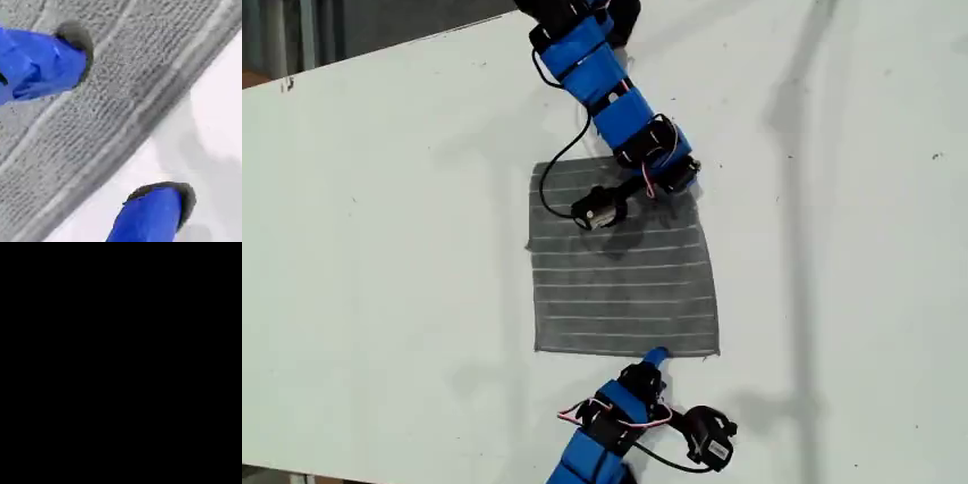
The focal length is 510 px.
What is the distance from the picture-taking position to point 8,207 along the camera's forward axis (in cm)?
22.8

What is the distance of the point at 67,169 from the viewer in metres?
0.21

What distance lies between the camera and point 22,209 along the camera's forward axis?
8.81 inches

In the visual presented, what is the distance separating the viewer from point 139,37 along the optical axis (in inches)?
7.26

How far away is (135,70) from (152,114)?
0.02 meters

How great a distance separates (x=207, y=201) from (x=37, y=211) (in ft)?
0.25

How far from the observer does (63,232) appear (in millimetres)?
216

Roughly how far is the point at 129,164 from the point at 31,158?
0.149 ft

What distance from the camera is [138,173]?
190 millimetres

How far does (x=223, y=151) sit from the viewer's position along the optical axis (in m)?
0.17

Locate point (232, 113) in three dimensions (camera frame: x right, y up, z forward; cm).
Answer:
(3.8, 0.3, 17.3)

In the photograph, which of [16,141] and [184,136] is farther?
[16,141]

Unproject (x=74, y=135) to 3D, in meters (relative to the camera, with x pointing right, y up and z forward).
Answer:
(-0.017, -0.005, 0.201)

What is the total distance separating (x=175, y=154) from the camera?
0.593 feet

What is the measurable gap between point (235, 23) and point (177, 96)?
0.106ft

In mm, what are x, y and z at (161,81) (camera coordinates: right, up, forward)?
(14, 14, 182)

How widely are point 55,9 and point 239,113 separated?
0.08 meters

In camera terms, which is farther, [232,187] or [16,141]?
[16,141]

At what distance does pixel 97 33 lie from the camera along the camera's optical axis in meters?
0.19

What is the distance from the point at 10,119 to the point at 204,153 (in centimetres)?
8.5
